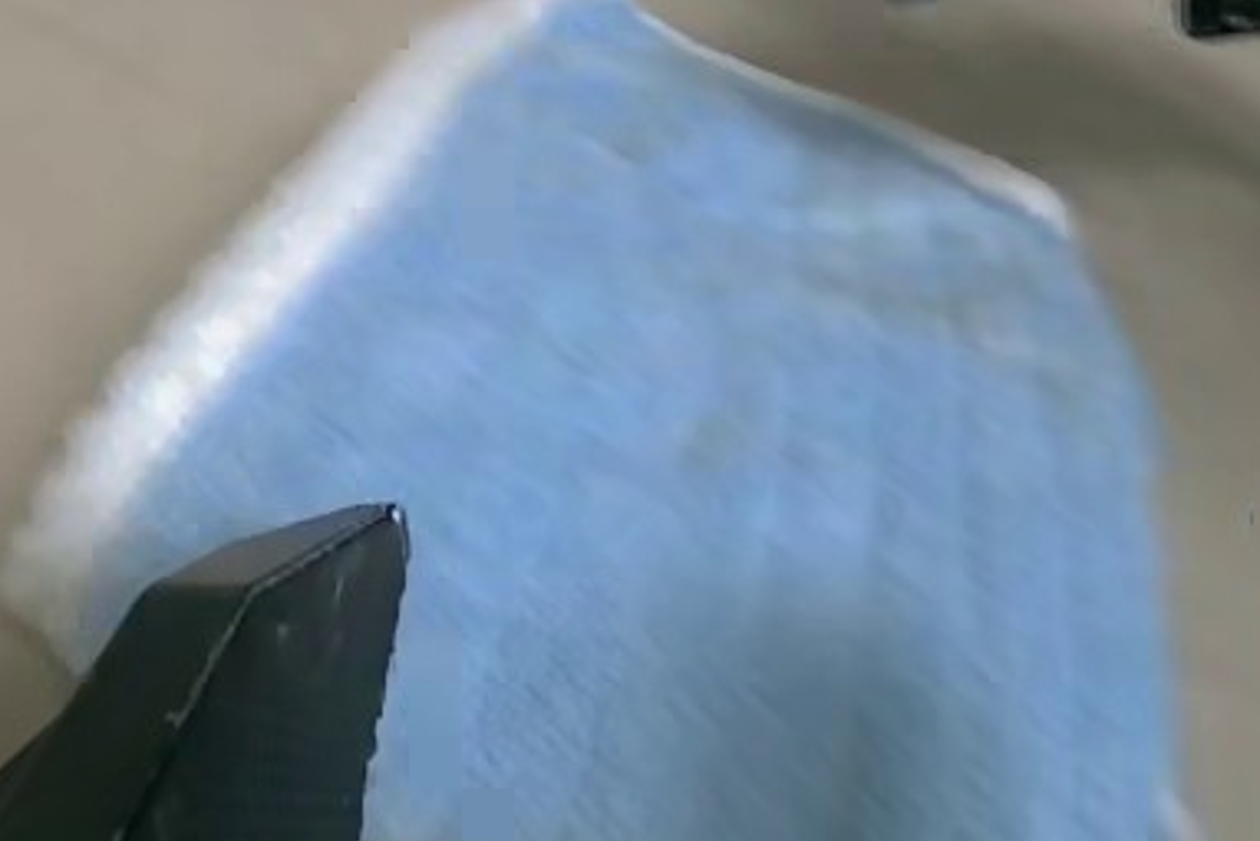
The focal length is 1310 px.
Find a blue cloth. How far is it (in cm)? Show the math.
Position in the image: (743, 394)
Edge pixels: (200, 292), (1173, 734)
Apparent size = sqrt((1173 - 200)**2 + (734 - 292)**2) = 1069 px
Actual size ~ 14.8 cm
Depth = focal length * actual size / apparent size = 1310 * 14.8 / 1069 = 18.1 cm
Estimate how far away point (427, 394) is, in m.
0.172
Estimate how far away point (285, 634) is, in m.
0.078
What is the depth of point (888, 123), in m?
0.292
